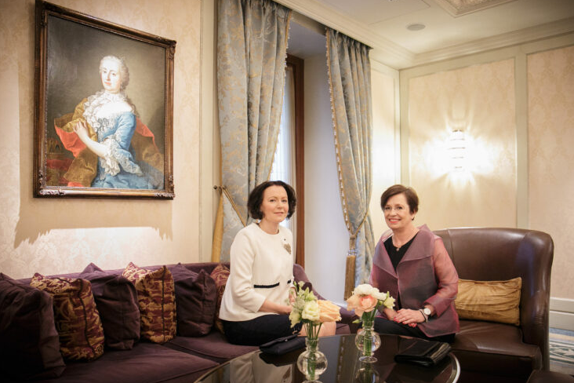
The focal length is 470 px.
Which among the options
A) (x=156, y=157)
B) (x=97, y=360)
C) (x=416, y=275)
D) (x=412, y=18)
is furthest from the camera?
(x=412, y=18)

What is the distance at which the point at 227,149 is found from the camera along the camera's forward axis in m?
3.45

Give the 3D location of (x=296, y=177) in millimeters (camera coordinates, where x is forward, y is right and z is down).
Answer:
(5044, 97, -148)

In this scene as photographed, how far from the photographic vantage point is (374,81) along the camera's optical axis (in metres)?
5.34

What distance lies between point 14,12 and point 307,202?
3.33m

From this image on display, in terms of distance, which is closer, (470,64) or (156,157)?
(156,157)

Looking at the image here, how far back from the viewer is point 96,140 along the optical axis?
2.74m

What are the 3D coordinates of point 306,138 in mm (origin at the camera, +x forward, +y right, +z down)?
(5155, 220, -581)

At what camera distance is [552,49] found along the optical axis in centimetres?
476

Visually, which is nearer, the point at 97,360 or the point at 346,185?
the point at 97,360

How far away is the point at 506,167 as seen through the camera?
5024 mm

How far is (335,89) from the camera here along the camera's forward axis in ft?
15.2

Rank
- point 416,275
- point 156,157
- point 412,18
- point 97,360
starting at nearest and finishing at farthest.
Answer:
point 97,360 → point 416,275 → point 156,157 → point 412,18

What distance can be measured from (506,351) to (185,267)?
1.86m

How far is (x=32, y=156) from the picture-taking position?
250 cm

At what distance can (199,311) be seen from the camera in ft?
8.57

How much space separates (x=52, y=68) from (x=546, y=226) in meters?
4.59

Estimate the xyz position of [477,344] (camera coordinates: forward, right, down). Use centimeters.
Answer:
(246, 100, 80)

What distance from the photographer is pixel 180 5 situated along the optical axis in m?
3.26

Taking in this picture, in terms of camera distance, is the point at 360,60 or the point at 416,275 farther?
the point at 360,60

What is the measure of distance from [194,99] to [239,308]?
1.59 metres

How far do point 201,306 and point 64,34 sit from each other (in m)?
1.70

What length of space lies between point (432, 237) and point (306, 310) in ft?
4.04
